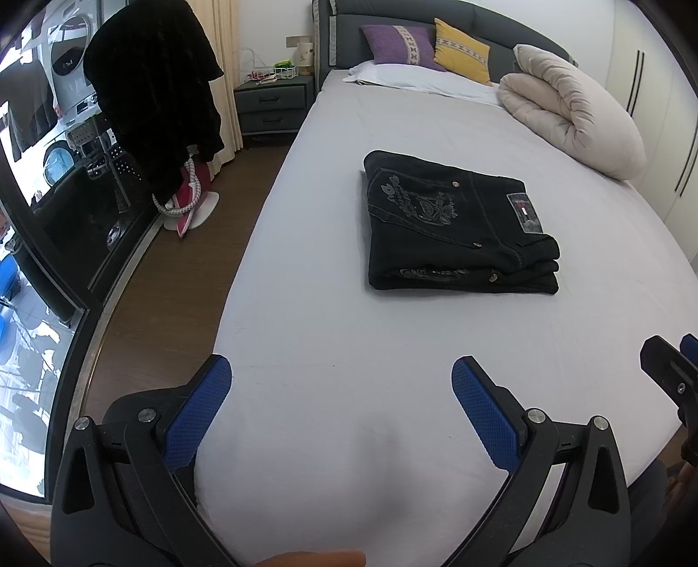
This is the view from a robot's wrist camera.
Q1. depth of the nightstand at (273,103)
A1. 135.0 cm

Q2. Measure the pale bed sheet at (349,332) to pixel (389,373), straight line.
A2. 6.0 cm

Q3. What depth does the camera see the pale bed sheet at (349,332) at?
A3. 27.3 cm

Q4. How far is pixel (350,337) from where the picture was taken?
A4. 26.9 cm

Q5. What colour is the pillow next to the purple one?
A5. The pillow next to the purple one is yellow.

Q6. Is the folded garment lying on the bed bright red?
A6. No, the folded garment on the bed is black.

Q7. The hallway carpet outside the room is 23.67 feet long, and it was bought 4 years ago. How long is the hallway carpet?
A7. The hallway carpet is 23.67 feet long.

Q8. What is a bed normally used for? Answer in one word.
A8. Sleeping

